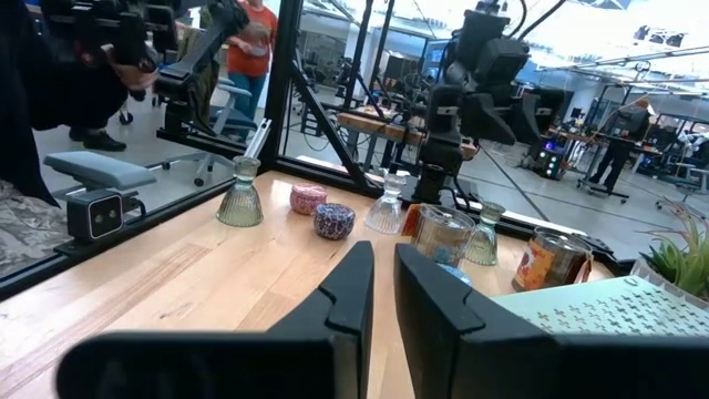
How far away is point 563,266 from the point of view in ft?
1.566

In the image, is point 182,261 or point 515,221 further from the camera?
point 515,221

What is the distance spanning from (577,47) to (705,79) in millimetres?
1437

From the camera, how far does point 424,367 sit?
79 millimetres

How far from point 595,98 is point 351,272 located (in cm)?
549.1

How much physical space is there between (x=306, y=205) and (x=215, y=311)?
0.930ft

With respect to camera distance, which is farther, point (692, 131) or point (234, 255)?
point (692, 131)

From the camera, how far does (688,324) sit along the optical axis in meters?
0.231

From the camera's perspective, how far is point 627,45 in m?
4.235

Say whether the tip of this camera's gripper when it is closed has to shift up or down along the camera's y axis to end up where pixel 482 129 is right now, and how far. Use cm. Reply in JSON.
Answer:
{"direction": "up", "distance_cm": 11.3}

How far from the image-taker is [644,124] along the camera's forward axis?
4257 millimetres

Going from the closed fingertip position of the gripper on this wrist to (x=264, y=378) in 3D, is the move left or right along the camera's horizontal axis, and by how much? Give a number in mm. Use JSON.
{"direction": "left", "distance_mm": 19}

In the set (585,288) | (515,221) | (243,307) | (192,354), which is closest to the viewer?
(192,354)

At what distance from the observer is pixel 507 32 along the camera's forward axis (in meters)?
0.566

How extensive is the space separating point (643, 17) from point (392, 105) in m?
3.830

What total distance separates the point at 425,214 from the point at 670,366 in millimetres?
442

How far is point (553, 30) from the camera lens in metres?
4.343

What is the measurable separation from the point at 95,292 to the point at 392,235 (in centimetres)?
41.5

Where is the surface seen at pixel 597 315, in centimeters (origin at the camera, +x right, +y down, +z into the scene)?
(14.8, 7.0, 21.5)

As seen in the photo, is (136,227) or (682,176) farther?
(682,176)

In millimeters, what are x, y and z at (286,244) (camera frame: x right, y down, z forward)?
(-91, 62, 499)

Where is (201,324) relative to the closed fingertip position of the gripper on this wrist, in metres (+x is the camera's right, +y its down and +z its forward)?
(-0.147, 0.094, 0.214)

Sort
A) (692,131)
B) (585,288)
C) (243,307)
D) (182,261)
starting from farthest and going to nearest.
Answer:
(692,131) → (182,261) → (243,307) → (585,288)

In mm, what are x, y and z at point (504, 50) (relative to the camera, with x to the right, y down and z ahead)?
(200, -196, 469)

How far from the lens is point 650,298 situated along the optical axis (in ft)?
0.837

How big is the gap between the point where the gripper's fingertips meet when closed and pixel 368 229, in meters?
0.500

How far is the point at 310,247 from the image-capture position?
504 mm
